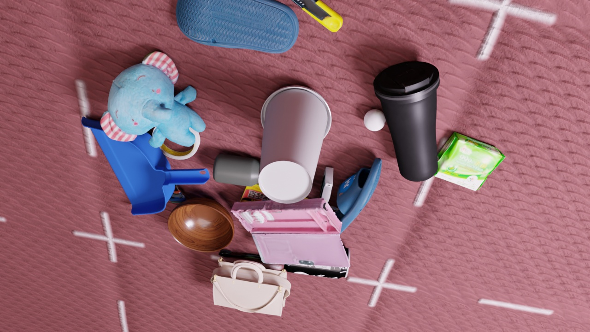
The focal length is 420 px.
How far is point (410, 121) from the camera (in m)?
0.703
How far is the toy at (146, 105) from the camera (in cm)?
77.1
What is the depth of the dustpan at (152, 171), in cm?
86.9
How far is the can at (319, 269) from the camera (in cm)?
99.1
